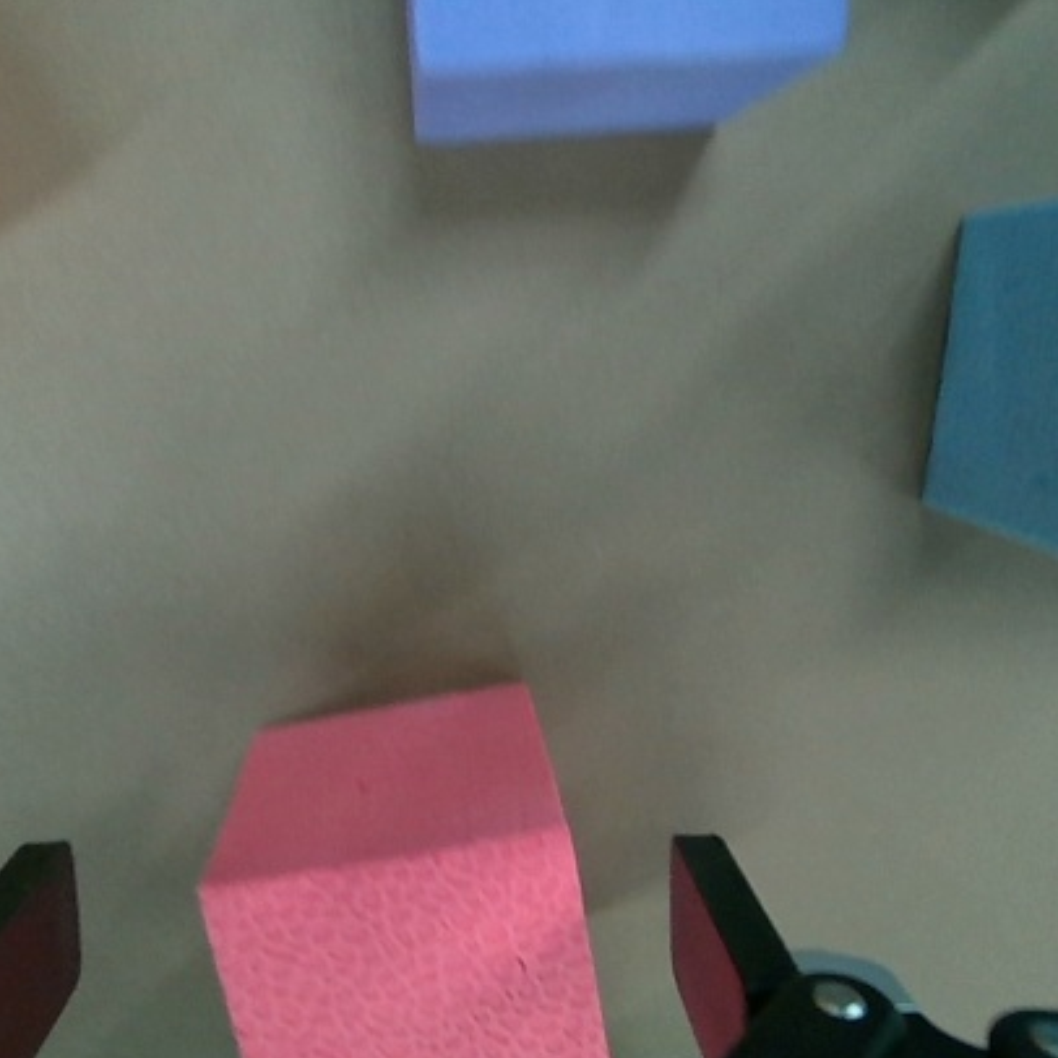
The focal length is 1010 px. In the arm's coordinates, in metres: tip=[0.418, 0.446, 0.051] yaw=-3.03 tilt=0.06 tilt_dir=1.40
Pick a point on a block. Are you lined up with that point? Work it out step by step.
Block: pixel (413, 929)
Spot straight below the gripper: (374, 856)
Error right in the picture ≈ 0.007 m
Error up in the picture ≈ -0.009 m
Picture right, in the arm's axes = (cos(yaw), sin(yaw)) = (cos(-3.03), sin(-3.03)) = (-0.994, -0.111)
Picture up, in the arm's axes = (-sin(yaw), cos(yaw)) = (0.111, -0.994)
Move = error right × picture right + error up × picture up = 0.007 × (-0.994, -0.111) + (-0.009) × (0.111, -0.994) = (-0.008, 0.008) m
Target = tip + move = (0.418, 0.446) + (-0.008, 0.008) = (0.410, 0.454) m
Distance to move = √((-0.008)² + 0.008²) = 0.011 m
Lined up (within 0.02 m)? 0.011 < 0.02, so yes
